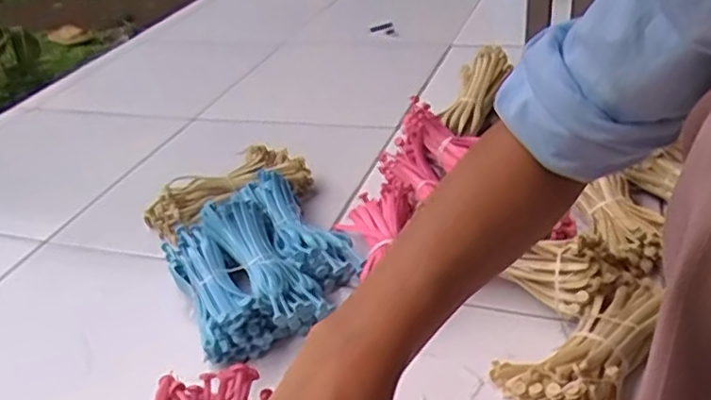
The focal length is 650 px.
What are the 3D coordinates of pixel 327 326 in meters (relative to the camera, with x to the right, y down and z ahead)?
(-0.013, 0.059, 0.302)

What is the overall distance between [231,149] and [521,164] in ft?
3.115

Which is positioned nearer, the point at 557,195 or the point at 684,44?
the point at 684,44

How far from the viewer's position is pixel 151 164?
1073 millimetres

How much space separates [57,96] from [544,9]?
94.7 centimetres

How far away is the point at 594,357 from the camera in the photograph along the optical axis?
0.562 metres

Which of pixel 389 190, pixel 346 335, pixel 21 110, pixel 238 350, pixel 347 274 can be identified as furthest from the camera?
pixel 21 110

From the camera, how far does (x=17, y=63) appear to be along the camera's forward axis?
2255 mm

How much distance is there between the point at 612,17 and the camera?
0.957ft

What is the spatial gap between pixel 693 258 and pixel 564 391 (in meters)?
0.325

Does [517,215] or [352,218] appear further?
[352,218]

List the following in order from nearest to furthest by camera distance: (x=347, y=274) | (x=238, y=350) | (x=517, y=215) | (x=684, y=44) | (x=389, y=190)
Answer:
(x=684, y=44) < (x=517, y=215) < (x=238, y=350) < (x=347, y=274) < (x=389, y=190)

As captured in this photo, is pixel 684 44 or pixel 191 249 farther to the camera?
pixel 191 249

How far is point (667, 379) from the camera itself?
0.275 meters

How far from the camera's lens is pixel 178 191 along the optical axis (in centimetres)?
84.9

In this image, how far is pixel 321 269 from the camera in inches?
28.07

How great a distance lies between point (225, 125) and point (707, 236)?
1036 mm

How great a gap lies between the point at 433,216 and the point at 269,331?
357 mm

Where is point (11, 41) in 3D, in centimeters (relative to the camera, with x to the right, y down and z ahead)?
(-117.8, -54.1, 223.2)

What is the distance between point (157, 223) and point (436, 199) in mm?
594

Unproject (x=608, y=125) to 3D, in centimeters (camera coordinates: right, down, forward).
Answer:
(12.5, -3.7, 32.3)

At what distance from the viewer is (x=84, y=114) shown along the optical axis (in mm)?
1285

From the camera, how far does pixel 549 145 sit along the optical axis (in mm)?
343
